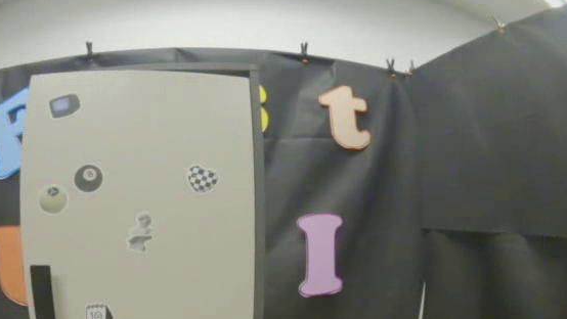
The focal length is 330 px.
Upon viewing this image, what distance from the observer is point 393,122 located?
1281mm

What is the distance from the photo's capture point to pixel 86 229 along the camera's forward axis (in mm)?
314

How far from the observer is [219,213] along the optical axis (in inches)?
15.35

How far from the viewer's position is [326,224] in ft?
3.605

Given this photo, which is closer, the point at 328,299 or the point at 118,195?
the point at 118,195

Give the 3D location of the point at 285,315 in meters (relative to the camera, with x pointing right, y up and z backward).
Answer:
(0.027, -0.578, -0.976)

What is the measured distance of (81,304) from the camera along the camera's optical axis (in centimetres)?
28.6

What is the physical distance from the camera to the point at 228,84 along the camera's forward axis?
0.438 metres

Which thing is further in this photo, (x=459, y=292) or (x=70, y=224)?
(x=459, y=292)

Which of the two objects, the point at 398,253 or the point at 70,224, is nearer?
the point at 70,224

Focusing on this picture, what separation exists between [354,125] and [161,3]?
96.1 centimetres

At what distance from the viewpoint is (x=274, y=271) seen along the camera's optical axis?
1012 millimetres

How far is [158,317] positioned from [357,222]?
89.8 centimetres

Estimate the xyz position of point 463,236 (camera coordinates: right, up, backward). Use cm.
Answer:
(66.0, -24.7, -102.3)

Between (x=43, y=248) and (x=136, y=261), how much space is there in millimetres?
114

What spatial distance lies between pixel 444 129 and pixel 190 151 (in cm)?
106.4

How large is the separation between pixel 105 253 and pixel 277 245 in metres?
0.777

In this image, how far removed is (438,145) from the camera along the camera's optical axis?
45.84 inches

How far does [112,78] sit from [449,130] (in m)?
1.132

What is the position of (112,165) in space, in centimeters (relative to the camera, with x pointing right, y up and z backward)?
(-19.4, 0.0, -34.5)

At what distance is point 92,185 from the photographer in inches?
12.98
